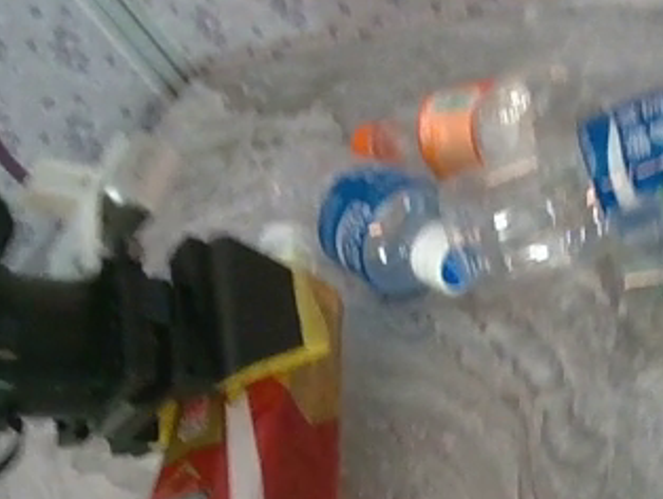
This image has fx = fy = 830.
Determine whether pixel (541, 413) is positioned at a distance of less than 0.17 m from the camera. No
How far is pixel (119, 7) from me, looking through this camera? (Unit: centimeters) 86.5 cm
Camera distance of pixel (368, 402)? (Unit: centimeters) 42.3 cm
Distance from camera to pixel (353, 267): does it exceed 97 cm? No
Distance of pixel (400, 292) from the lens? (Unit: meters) 0.451 m
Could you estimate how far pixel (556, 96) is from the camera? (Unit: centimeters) 47.4 cm
